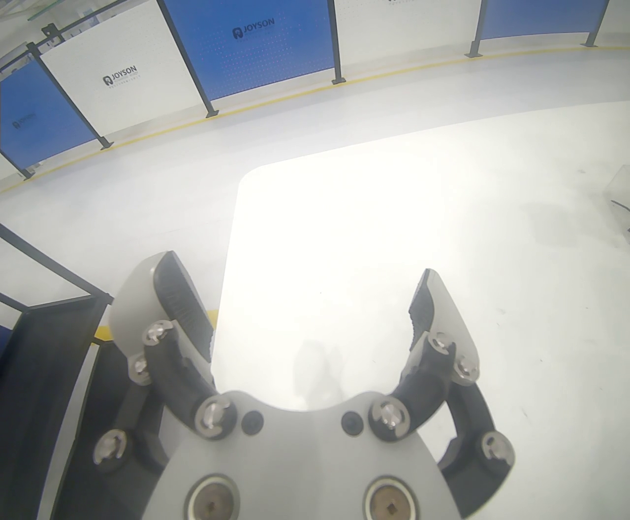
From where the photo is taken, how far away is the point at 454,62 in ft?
7.399

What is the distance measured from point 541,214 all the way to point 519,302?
0.140m

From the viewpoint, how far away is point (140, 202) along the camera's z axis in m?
1.885

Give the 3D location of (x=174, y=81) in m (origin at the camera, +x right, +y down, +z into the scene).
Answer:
(-1.391, -1.890, 2.369)

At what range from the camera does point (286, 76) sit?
2.417 m

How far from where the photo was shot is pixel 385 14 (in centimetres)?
204.7

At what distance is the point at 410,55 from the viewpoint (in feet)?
7.654

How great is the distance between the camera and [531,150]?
1.132 ft

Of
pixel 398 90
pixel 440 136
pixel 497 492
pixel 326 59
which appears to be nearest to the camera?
pixel 497 492

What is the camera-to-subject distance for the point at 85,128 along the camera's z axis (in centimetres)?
264.7

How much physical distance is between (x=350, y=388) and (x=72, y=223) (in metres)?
2.751

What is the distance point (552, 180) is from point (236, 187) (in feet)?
5.546

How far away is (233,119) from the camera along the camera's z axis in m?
2.441

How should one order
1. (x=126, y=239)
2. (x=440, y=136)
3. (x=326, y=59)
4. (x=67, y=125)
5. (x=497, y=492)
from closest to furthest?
1. (x=497, y=492)
2. (x=440, y=136)
3. (x=126, y=239)
4. (x=326, y=59)
5. (x=67, y=125)

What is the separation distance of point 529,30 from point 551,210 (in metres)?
3.540

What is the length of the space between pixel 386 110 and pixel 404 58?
1057 millimetres

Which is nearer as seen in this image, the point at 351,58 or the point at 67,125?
the point at 351,58

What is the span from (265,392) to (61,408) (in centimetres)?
73.7

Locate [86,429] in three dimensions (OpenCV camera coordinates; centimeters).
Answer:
(-81.6, 63.1, 79.6)

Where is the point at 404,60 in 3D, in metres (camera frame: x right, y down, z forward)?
(1.046, -2.107, 2.372)

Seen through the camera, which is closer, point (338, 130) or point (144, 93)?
point (338, 130)

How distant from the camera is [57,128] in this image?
2.588 metres

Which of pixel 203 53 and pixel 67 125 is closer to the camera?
pixel 203 53
